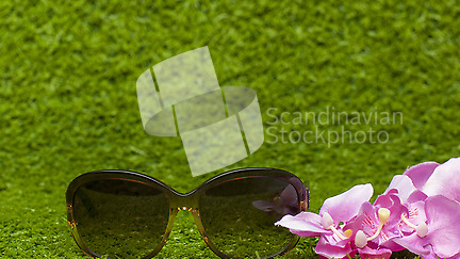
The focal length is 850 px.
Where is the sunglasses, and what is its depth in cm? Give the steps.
Position in the image: (211, 207)
Opposite edges: (68, 215), (307, 207)
Span in the image = √((307 - 68)² + (215 - 207)²) = 239 px
True span ≈ 14.6 cm
Depth = focal length × true span / span in the image = 850 × 14.6 / 239 = 51.9 cm
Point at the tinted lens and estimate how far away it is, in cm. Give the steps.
Position in the image: (248, 215)
Opposite edges: (202, 224), (298, 207)
Span in the image = √((298 - 202)² + (224 - 207)²) = 97 px
True span ≈ 5.9 cm
Depth = focal length × true span / span in the image = 850 × 5.9 / 97 = 51.7 cm
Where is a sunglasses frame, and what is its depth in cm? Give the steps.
Position in the image: (183, 201)
Opposite edges: (66, 206), (307, 197)
Span in the image = √((307 - 66)² + (206 - 197)²) = 241 px
True span ≈ 14.7 cm
Depth = focal length × true span / span in the image = 850 × 14.7 / 241 = 51.8 cm
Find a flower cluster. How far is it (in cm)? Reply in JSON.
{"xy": [412, 215], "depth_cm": 46.5}
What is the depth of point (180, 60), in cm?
75.7
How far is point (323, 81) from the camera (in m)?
0.753
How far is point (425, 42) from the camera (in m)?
0.756
